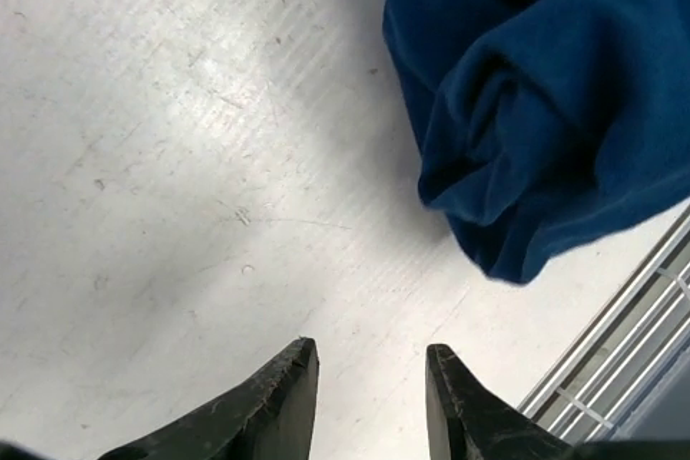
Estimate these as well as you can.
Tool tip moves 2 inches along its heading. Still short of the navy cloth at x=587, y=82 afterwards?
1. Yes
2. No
2
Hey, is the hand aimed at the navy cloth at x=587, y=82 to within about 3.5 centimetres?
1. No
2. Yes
1
